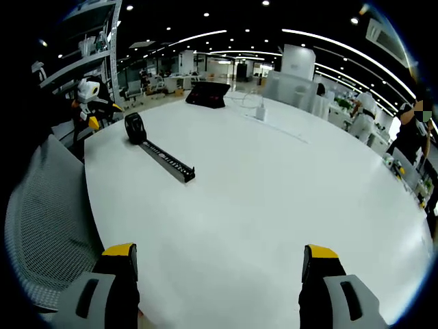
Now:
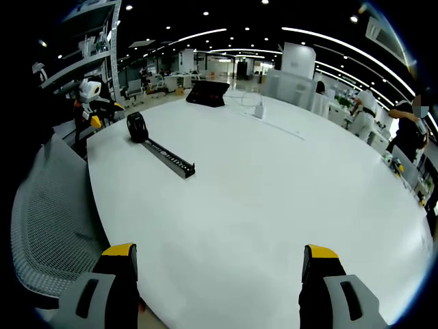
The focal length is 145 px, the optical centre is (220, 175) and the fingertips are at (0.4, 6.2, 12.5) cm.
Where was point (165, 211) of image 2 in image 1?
[163, 216]
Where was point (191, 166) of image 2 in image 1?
[190, 170]
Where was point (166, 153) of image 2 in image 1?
[165, 156]
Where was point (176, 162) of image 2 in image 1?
[175, 165]
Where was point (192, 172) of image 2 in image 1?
[192, 176]
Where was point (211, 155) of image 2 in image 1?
[211, 158]
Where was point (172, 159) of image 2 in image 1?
[171, 162]
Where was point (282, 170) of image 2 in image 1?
[284, 174]
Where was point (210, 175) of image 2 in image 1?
[210, 178]
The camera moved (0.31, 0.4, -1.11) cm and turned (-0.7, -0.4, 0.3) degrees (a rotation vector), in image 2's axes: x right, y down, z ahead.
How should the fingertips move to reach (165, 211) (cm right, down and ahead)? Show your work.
In image 1: (163, 216)
Lens distortion: small
Corrected for the turn = (163, 216) rotated by (0.7, 0.4, -0.3) degrees = (165, 214)
Shift in y = 214 − 211 = 3 px, too small to triangulate
Depth by eye ≈ 21.6 cm
Right of the camera ≈ -8.8 cm
Down from the camera ≈ 5.8 cm
Offset = (right, down, depth) − fingertips = (-8.8, 5.8, 21.6) − (0.4, 6.2, 12.5) = (-9.2, -0.4, 9.1) cm
Would the fingertips close on that exact spot? no
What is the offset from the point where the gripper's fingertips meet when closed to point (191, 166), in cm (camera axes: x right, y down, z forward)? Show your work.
In image 1: (190, 170)
Lens distortion: small
Corrected for the turn = (190, 170) rotated by (0.7, 0.4, -0.3) degrees = (191, 168)
Shift in y = 168 − 166 = 2 px, too small to triangulate
Depth by eye ≈ 27.8 cm
Right of the camera ≈ -5.7 cm
Down from the camera ≈ -1.6 cm
Offset = (right, down, depth) − fingertips = (-5.7, -1.6, 27.8) − (0.4, 6.2, 12.5) = (-6.1, -7.8, 15.3) cm
Would the fingertips close on that exact spot? no
